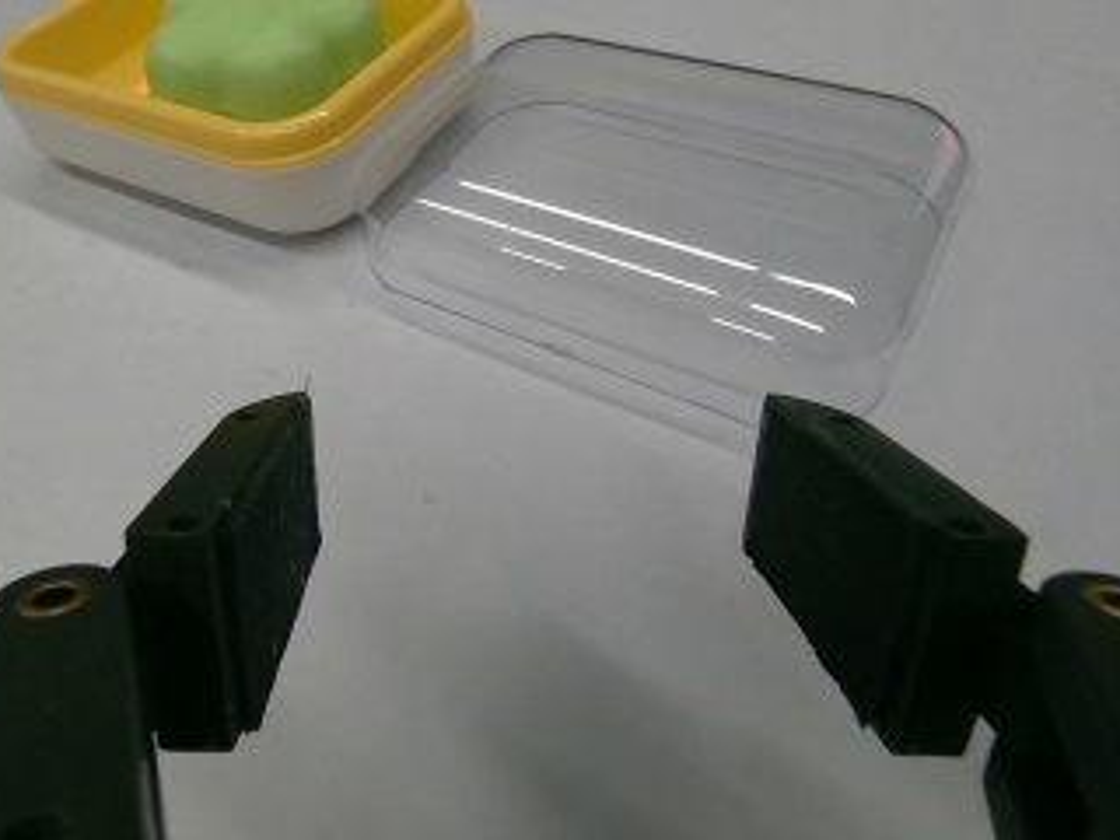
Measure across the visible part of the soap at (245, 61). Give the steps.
True size ≈ 5.7 cm
Edge pixels: (148, 61), (369, 61)
Size in pixels = 369 - 148 = 221 px
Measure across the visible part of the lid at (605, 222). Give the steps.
True size ≈ 13.6 cm
Edge pixels: (395, 184), (925, 282)
Size in pixels = √((925 - 395)² + (282 - 184)²) = 539 px
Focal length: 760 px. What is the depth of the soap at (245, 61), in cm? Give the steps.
Depth = focal length × true size / size in pixels = 760 × 5.7 / 221 = 19.6 cm
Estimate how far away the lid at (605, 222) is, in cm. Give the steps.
Depth = focal length × true size / size in pixels = 760 × 13.6 / 539 = 19.2 cm
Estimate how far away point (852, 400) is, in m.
0.158
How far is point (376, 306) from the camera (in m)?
0.192
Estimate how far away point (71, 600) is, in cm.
6.6
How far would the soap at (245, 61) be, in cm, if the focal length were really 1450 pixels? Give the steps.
Depth = focal length × true size / size in pixels = 1450 × 5.7 / 221 = 37.4 cm
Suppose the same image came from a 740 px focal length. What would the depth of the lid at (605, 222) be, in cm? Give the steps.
Depth = focal length × true size / size in pixels = 740 × 13.6 / 539 = 18.7 cm
